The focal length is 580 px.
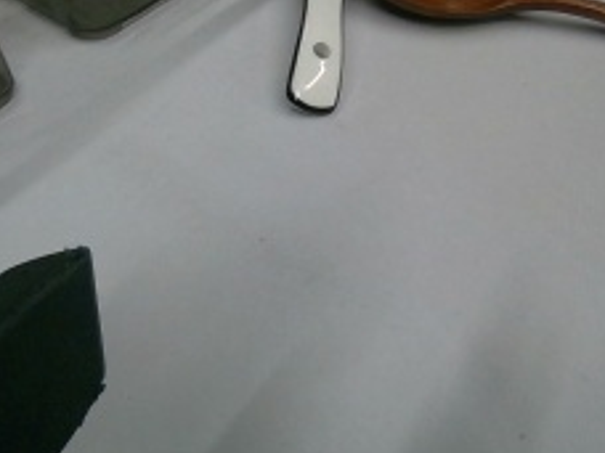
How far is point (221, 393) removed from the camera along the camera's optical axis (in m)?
0.133

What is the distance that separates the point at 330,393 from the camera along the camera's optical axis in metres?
0.134

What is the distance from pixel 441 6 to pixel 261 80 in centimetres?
7.4

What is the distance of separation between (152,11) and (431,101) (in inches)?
4.32

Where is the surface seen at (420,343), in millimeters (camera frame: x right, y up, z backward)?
(30, -29, -143)

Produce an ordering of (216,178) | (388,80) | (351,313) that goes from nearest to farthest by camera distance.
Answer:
(351,313) < (216,178) < (388,80)

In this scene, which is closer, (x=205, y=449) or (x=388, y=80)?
(x=205, y=449)

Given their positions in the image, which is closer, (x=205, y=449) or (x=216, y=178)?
(x=205, y=449)

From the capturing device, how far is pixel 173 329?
0.142 metres

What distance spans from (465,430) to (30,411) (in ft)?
0.314

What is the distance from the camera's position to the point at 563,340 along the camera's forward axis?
0.145 meters

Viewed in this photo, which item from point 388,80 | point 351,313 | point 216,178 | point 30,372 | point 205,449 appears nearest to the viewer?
point 30,372

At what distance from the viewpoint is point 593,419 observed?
0.133m

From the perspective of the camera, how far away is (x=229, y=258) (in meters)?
0.155

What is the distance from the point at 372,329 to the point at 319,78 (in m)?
0.087

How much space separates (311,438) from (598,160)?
5.13 inches

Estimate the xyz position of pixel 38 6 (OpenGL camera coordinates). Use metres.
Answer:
(-0.094, 0.078, -0.208)

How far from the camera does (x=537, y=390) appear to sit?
0.448 ft

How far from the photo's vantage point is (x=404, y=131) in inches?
7.39

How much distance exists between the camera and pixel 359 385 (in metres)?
0.136

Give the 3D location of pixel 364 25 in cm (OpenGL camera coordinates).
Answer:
(2.4, 7.8, -22.1)

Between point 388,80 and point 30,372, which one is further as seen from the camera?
point 388,80
